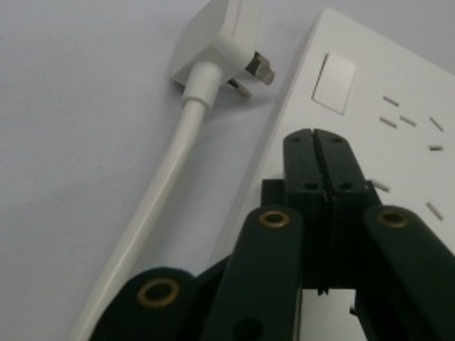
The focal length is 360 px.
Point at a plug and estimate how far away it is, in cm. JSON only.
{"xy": [216, 54], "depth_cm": 12.8}
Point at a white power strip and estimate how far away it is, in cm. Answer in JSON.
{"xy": [368, 94], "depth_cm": 15.1}
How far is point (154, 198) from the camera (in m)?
0.103
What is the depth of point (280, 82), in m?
0.171
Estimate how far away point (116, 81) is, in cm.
14.1
